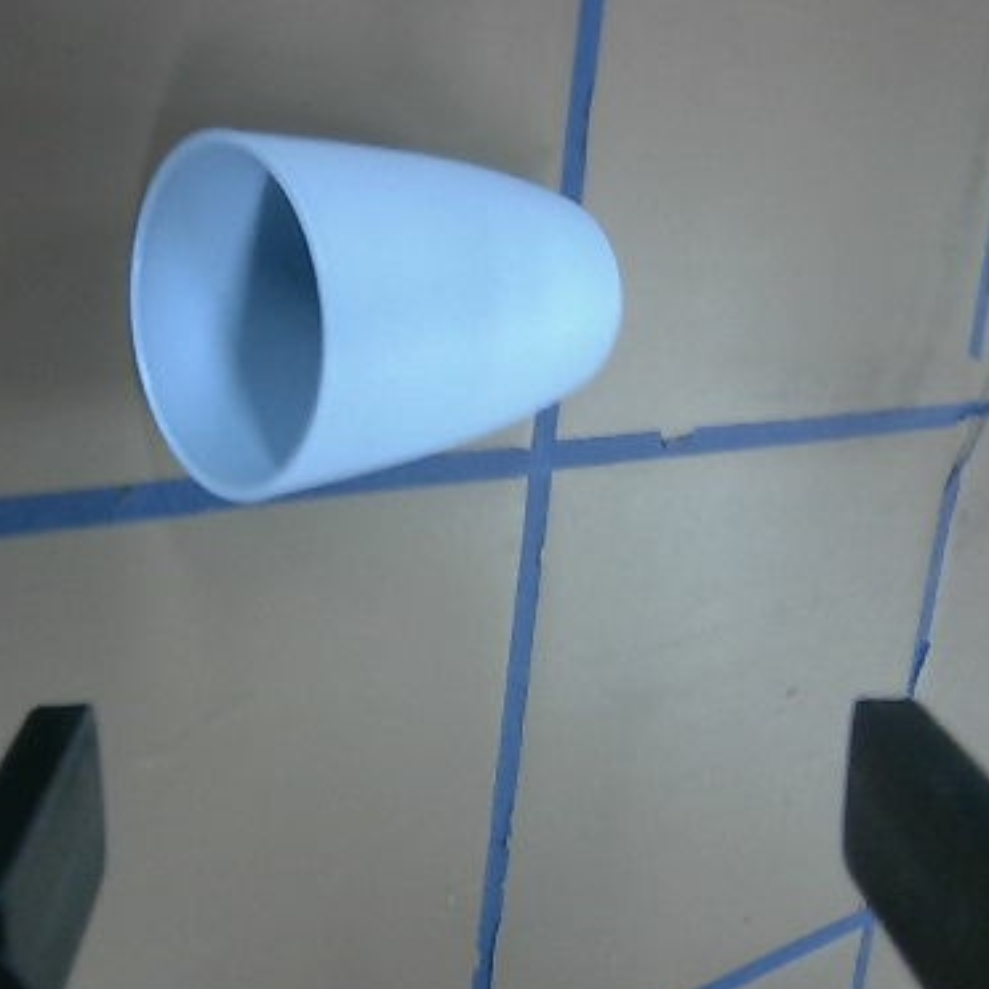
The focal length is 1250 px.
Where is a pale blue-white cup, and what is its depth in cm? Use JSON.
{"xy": [350, 307], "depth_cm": 26.2}
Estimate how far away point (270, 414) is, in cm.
32.4
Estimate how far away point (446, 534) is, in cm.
39.2
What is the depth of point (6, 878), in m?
0.111
